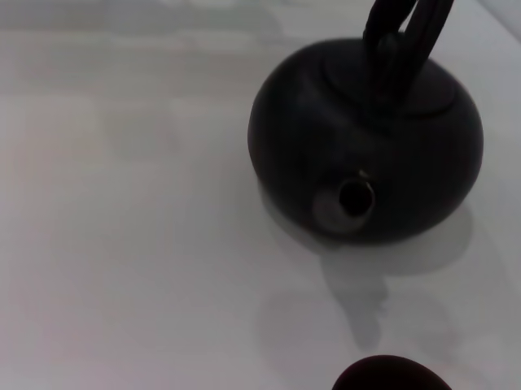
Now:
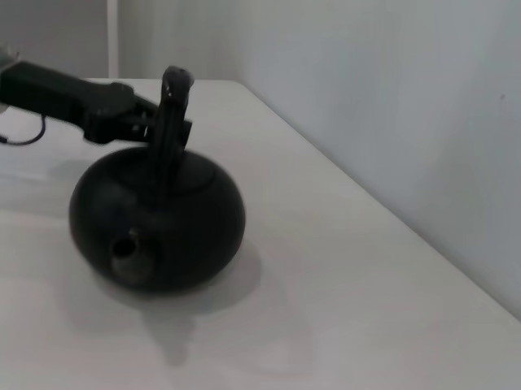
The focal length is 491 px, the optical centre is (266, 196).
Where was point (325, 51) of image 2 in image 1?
out of view
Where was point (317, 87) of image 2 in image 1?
out of view
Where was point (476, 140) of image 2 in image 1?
out of view
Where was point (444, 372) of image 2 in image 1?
out of view
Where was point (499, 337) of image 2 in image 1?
out of view
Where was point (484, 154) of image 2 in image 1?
out of view
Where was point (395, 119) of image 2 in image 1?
out of view
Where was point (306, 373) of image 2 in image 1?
out of view
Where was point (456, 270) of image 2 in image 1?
out of view
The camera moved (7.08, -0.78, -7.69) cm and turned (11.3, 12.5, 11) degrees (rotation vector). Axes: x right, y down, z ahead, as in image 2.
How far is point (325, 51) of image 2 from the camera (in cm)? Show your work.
Match in image 1: out of view, so can't triangulate
Depth by eye: about 57.5 cm
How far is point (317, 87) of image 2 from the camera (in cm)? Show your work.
Match in image 1: out of view, so can't triangulate
Depth by eye: about 60.1 cm
